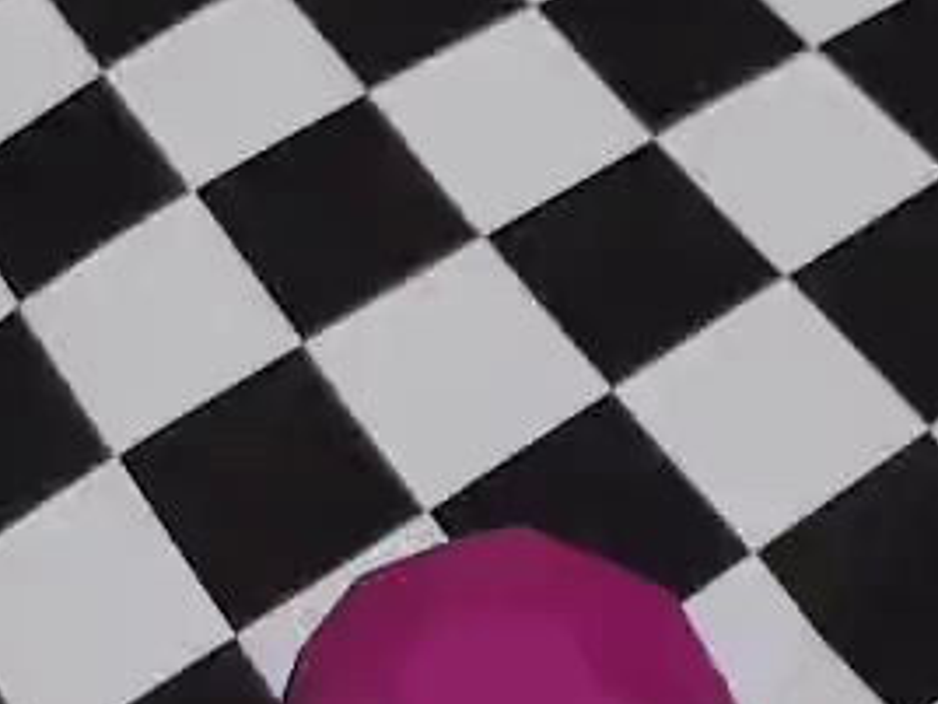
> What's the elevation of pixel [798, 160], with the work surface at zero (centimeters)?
0.0
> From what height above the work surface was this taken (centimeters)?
15.1
